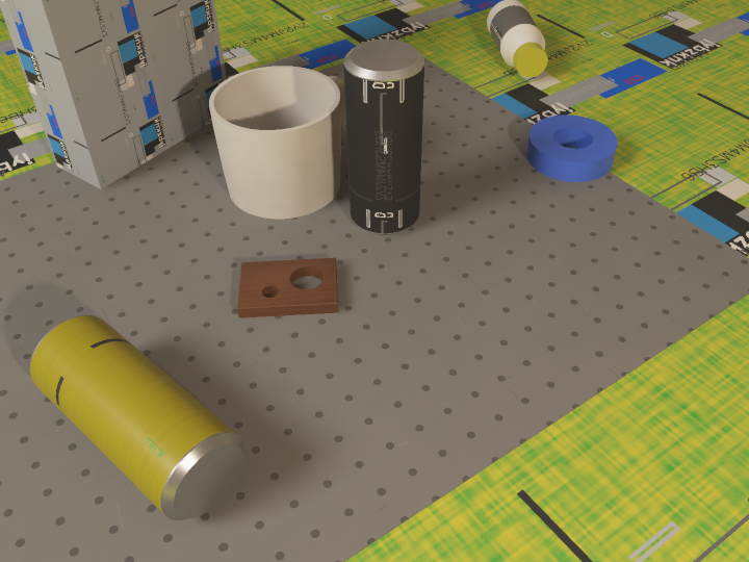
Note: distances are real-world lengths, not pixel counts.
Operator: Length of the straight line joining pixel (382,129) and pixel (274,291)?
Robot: 13.2 centimeters
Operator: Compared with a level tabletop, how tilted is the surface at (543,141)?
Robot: 0°
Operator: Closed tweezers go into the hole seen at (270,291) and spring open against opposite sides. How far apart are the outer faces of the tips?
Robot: 1.2 centimeters
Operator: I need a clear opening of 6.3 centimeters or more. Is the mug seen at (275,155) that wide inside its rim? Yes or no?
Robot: Yes
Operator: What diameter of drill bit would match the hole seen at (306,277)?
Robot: 2.3 centimeters
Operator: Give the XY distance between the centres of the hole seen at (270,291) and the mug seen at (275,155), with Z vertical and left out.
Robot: 13.5 centimeters
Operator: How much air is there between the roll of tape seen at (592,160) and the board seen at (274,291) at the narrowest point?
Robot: 19.8 centimeters
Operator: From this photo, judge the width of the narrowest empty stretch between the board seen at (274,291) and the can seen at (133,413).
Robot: 7.5 centimeters
